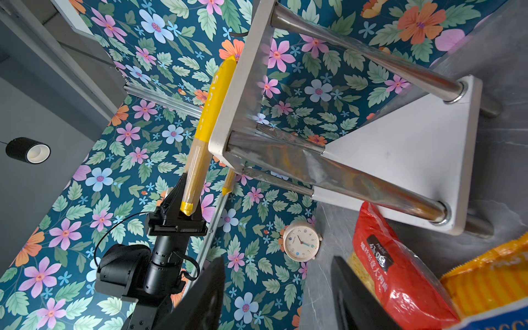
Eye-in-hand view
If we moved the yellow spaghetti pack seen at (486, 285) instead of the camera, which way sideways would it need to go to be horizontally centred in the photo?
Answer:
left
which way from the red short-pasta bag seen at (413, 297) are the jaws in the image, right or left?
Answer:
left
